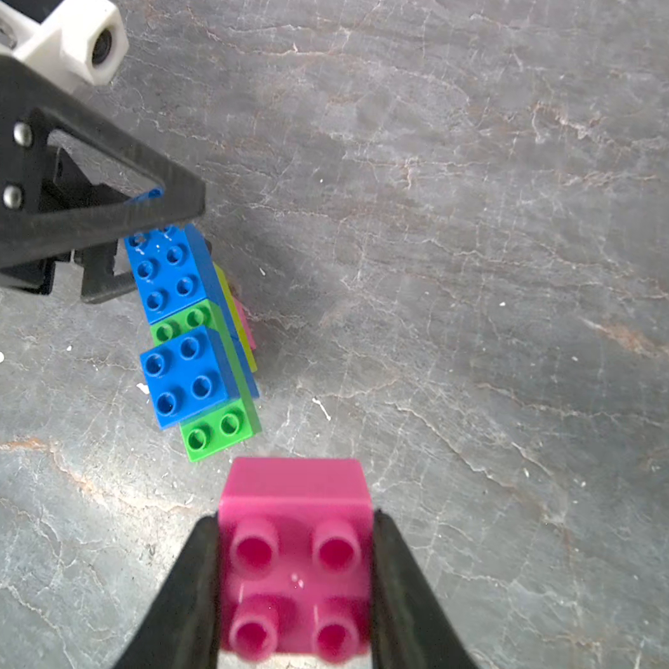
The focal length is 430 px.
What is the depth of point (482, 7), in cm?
30.6
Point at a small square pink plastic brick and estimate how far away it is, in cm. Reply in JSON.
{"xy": [296, 510], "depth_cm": 8.6}
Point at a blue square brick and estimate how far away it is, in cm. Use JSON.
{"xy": [186, 367], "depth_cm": 18.6}
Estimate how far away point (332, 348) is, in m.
0.266
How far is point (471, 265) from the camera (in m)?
0.264
